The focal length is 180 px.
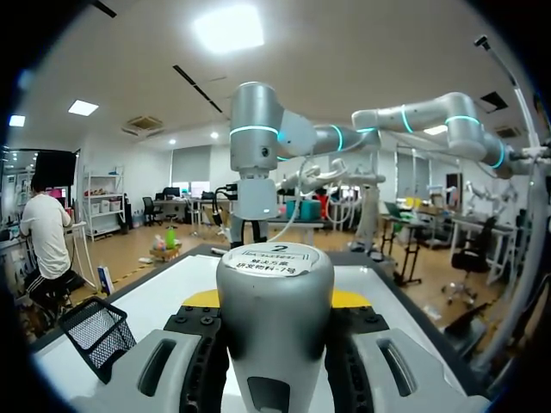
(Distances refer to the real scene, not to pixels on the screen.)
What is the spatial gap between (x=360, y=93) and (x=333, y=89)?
1.471ft

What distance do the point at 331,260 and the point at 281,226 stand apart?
0.886 meters

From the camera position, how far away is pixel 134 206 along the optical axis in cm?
392.4

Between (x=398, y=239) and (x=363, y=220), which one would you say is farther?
(x=398, y=239)

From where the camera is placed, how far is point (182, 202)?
15.475ft

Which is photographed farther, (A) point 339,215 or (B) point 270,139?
(A) point 339,215

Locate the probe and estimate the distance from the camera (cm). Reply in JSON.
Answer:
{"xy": [274, 293], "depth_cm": 6.0}

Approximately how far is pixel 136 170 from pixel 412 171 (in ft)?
24.951

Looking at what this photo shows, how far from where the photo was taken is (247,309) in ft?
0.202

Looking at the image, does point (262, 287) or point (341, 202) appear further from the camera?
point (341, 202)

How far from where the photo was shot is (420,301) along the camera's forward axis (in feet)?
4.137

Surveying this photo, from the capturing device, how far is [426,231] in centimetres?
298.0

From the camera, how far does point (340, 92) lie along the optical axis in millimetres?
2361

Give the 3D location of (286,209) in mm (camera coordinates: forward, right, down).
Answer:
(1635, 56, -31)

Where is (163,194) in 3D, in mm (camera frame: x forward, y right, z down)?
(4786, -3607, -561)

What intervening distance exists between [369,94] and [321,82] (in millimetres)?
837

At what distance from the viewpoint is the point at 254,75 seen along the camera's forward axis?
2015 mm

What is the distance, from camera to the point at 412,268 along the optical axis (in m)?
1.642
